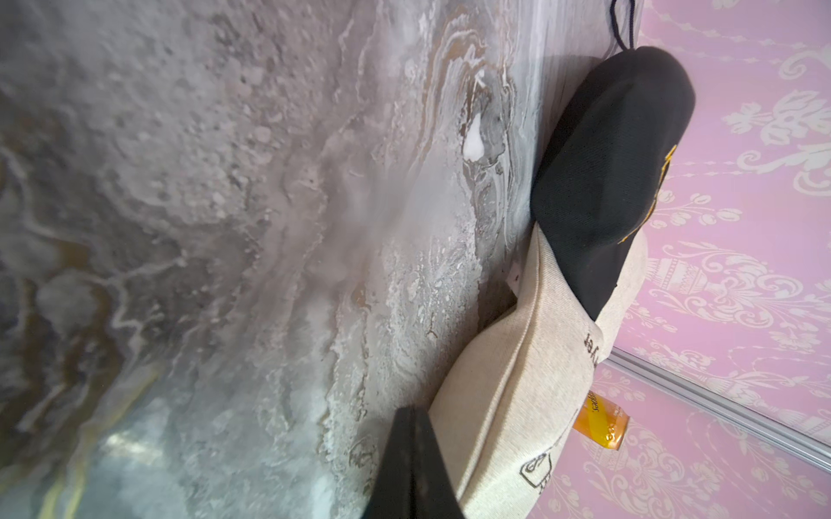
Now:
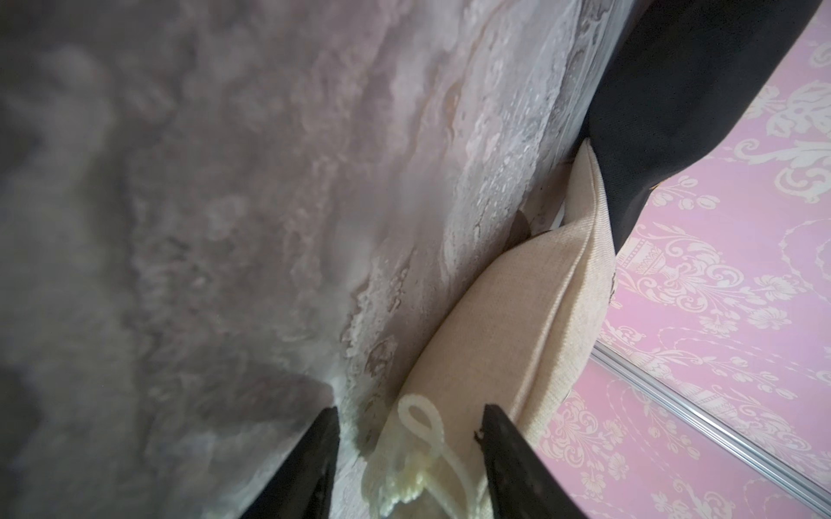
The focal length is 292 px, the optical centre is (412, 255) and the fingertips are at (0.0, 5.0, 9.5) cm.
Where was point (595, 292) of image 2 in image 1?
[546, 368]
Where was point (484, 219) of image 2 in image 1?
[436, 325]
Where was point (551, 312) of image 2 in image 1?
[492, 399]
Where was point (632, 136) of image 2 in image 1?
[565, 221]
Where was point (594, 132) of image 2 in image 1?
[539, 218]
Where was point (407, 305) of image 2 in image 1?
[375, 410]
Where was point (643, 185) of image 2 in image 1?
[590, 257]
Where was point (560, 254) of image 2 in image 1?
[504, 344]
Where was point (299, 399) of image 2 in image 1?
[294, 498]
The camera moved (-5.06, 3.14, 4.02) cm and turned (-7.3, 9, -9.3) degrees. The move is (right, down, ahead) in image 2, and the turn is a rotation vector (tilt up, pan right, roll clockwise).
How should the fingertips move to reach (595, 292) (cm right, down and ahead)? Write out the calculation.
In image 1: (546, 368)
Lens distortion: small
With the camera's turn undone = (546, 368) rotated by (7.3, -9, 9.3) degrees = (475, 337)
Shift in x = 475 - 595 = -120 px
Pixels from centre = 475 - 412 = 63 px
Depth = (focal length * move right - pixels from centre * move ahead) / shift = (292 * (-5.06) - 63 * 4.02) / (-120) = (-1477.52 - 253.26) / (-120) = -1730.78 / (-120) = 14.4 cm
Right of the camera = (x - centre x) * depth / focal length = (595 - 412) * 14.4 / 292 = 9.0 cm
Down from the camera = (y - centre y) * depth / focal length = (292 - 255) * 14.4 / 292 = 1.8 cm
Offset = (right, down, depth) - fingertips = (9.0, 1.8, 14.4) - (0.0, 5.0, 9.5) = (9.0, -3.2, 4.9) cm
Would the fingertips close on that exact spot? no
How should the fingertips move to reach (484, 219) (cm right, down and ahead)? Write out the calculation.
In image 1: (436, 325)
Lens distortion: small
With the camera's turn undone = (436, 325) rotated by (7.3, -9, 9.3) degrees = (382, 286)
Shift in x = 382 - 484 = -102 px
Pixels from centre = 382 - 412 = -30 px
Depth = (focal length * move right - pixels from centre * move ahead) / shift = (292 * (-5.06) - (-30) * 4.02) / (-102) = (-1477.52 - (-120.6)) / (-102) = -1356.92 / (-102) = 13.3 cm
Right of the camera = (x - centre x) * depth / focal length = (484 - 412) * 13.3 / 292 = 3.3 cm
Down from the camera = (y - centre y) * depth / focal length = (219 - 255) * 13.3 / 292 = -1.6 cm
Offset = (right, down, depth) - fingertips = (3.3, -1.6, 13.3) - (0.0, 5.0, 9.5) = (3.3, -6.6, 3.8) cm
Would the fingertips close on that exact spot? no
